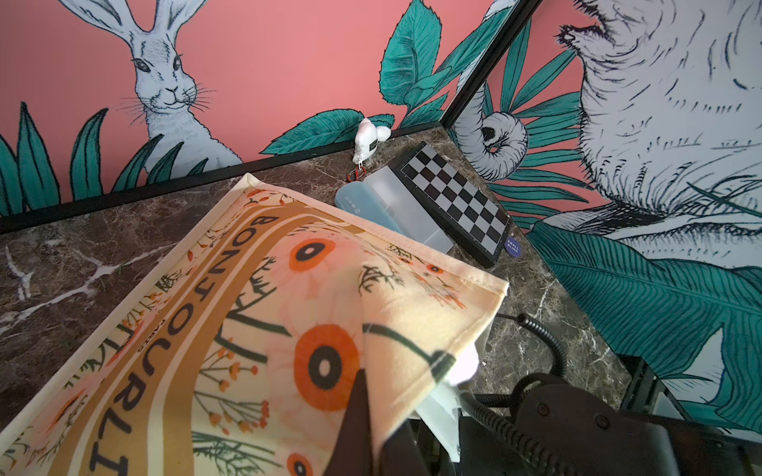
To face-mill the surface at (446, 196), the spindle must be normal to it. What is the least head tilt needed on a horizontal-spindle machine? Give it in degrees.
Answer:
89
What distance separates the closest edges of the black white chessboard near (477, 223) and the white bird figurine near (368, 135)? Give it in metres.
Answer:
0.05
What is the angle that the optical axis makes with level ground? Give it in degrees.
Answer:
54
